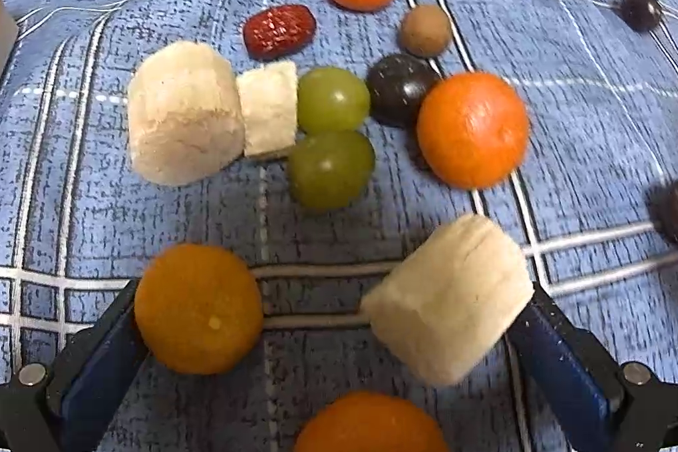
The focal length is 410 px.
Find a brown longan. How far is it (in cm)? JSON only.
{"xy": [426, 30], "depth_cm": 14.9}
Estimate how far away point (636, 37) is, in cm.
18.0
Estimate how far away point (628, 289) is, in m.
0.108
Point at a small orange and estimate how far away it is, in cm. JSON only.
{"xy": [198, 309], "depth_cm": 8.5}
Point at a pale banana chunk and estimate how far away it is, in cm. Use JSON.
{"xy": [446, 307], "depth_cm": 8.5}
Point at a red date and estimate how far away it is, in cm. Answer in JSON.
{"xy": [279, 28], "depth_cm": 15.1}
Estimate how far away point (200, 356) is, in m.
0.084
